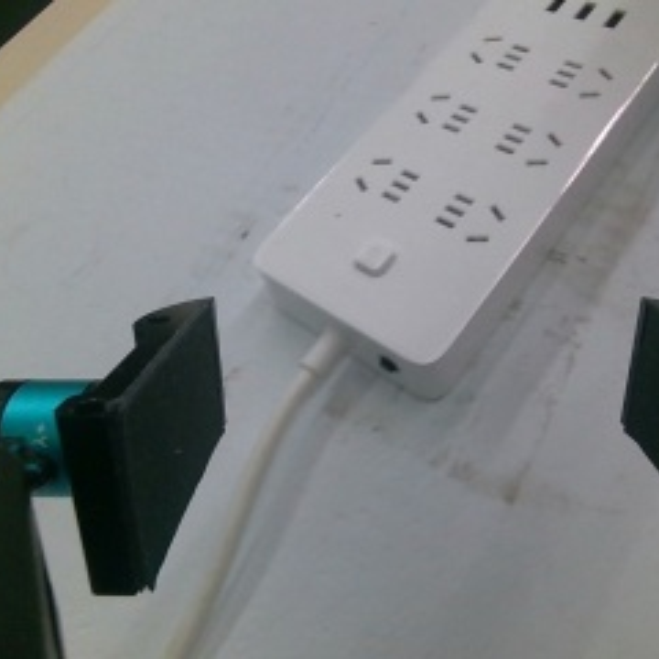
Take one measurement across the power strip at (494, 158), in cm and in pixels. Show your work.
Real span: about 8.9 cm
Edge pixels: (406, 94), (573, 216)
Apparent span = sqrt((573 - 406)^2 + (216 - 94)^2) = 207 px
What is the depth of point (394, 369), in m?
0.21
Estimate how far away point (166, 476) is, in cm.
8.4
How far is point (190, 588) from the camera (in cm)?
20.1
